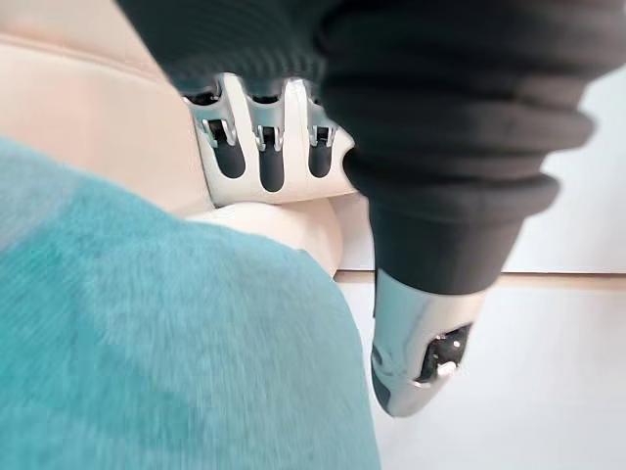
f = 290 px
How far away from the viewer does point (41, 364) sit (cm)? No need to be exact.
5 centimetres

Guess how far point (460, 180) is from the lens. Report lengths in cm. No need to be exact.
6 centimetres

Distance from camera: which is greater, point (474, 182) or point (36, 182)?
point (36, 182)

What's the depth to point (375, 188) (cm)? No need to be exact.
7 centimetres

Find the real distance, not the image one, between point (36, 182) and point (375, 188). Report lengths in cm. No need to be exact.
10 centimetres

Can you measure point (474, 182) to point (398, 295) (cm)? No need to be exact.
4 centimetres

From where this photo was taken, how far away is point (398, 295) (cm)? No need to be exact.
9 centimetres

